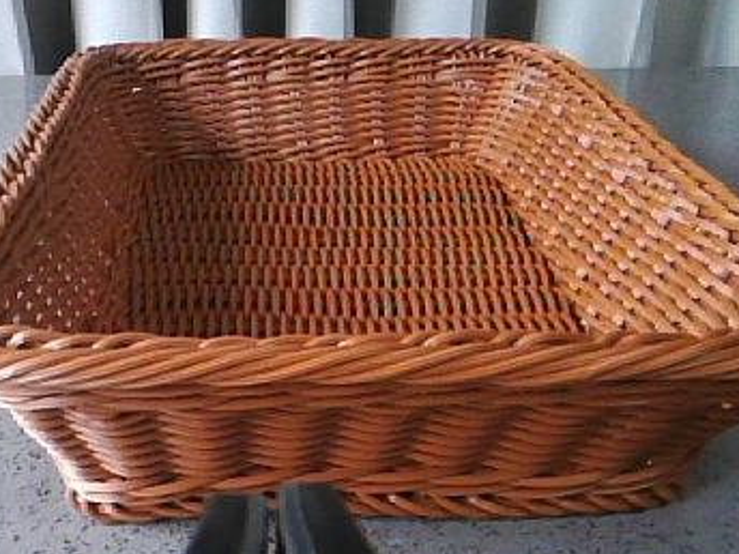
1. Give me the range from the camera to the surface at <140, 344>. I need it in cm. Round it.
Estimated at 24 cm.
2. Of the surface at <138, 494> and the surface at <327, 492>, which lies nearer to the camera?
That's the surface at <327, 492>.
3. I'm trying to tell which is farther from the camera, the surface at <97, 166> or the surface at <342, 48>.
The surface at <342, 48> is further away.
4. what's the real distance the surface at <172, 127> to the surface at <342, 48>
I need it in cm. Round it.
Best guess: 10 cm.
